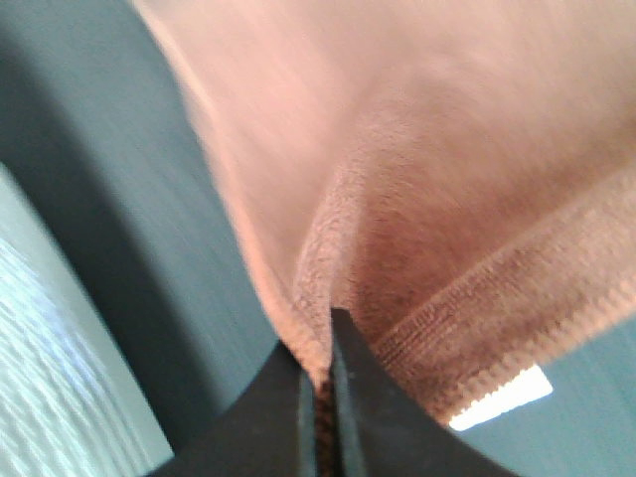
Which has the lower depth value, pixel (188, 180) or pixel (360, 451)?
pixel (360, 451)
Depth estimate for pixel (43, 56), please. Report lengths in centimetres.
27 cm
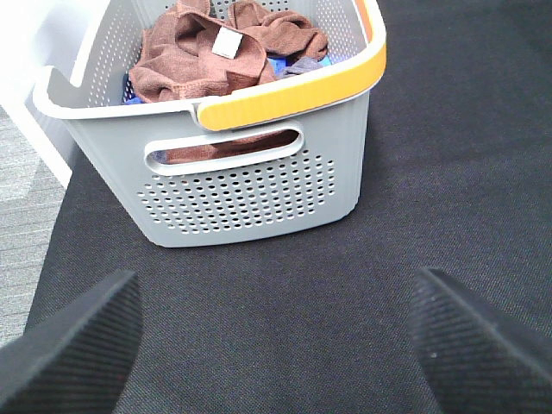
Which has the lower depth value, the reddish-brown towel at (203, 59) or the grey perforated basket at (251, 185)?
the grey perforated basket
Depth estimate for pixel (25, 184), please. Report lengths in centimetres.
151 cm
